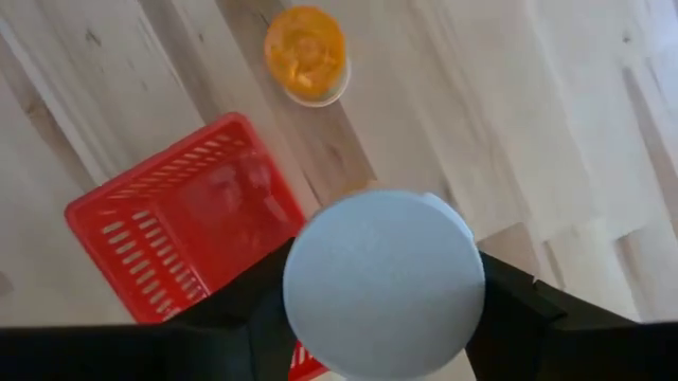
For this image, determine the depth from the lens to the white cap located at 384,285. 7.6 centimeters
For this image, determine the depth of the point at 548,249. 24.9 centimeters
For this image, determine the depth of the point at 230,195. 23.7 centimeters
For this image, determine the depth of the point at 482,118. 23.3 centimeters
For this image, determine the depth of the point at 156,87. 22.5 centimeters
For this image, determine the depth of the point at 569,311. 6.2 centimeters
